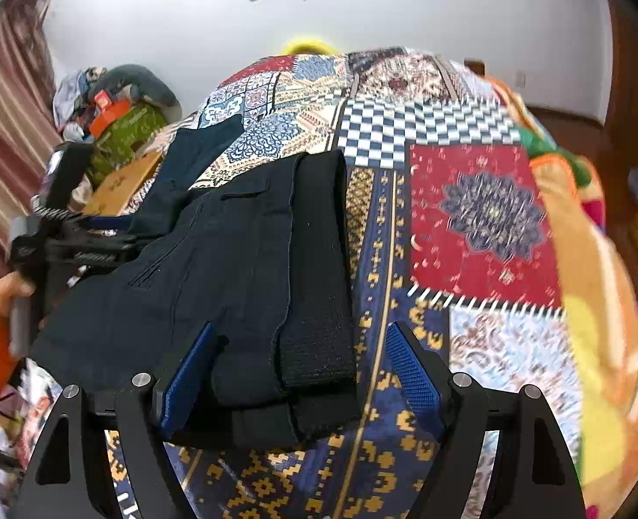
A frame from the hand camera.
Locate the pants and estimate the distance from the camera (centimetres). (x=239, y=274), 14.0 centimetres
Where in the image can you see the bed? (x=482, y=239)
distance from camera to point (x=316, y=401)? ~10.9 centimetres
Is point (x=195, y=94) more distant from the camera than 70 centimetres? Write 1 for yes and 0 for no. 1
